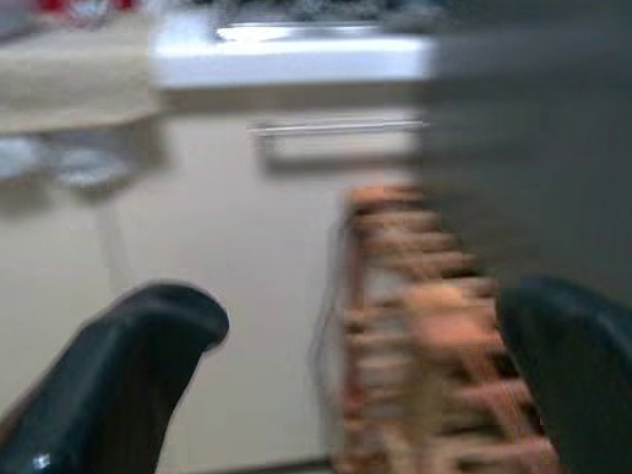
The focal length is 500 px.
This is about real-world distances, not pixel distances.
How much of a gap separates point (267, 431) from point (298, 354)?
0.176 meters

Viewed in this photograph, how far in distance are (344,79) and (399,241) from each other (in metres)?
0.183

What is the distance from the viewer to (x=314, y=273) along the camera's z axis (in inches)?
26.64

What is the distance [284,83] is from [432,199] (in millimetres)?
204

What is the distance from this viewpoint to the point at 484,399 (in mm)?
341

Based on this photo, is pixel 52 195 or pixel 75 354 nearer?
pixel 75 354

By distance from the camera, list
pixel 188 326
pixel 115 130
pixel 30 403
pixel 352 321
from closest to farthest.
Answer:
pixel 30 403 < pixel 188 326 < pixel 115 130 < pixel 352 321

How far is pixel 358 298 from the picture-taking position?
67.7cm

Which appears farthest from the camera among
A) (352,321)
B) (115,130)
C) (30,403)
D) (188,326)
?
(352,321)

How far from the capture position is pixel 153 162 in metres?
0.564

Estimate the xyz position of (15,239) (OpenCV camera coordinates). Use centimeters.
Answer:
(-35.0, 0.3, 58.2)

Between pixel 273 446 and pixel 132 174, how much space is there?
0.533 meters

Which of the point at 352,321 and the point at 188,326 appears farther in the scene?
the point at 352,321

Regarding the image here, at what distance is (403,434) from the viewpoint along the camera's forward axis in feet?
1.607

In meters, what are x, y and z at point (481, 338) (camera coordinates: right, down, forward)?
(0.127, 0.078, 0.386)

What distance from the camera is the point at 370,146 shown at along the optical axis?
59.4cm

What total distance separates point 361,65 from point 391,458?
0.406 metres

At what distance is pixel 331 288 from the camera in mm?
694

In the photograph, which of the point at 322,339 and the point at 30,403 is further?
the point at 322,339

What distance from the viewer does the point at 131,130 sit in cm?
54.2

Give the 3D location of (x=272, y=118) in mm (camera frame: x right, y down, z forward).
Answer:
(-48, -131, 561)

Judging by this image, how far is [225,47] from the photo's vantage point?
0.527 metres

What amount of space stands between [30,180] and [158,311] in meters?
0.556
